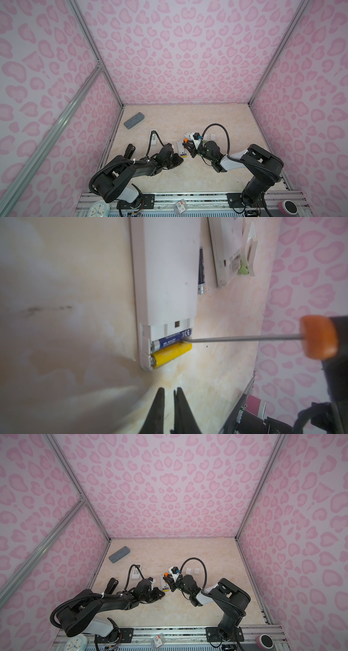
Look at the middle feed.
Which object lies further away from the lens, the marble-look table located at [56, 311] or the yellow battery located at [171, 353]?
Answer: The yellow battery
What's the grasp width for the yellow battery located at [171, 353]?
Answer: About 1.0 cm
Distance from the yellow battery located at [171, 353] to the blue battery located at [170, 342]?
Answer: About 0.9 cm
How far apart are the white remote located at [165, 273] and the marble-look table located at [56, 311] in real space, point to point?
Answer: About 5.8 cm
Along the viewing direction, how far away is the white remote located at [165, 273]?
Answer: About 7.6 cm
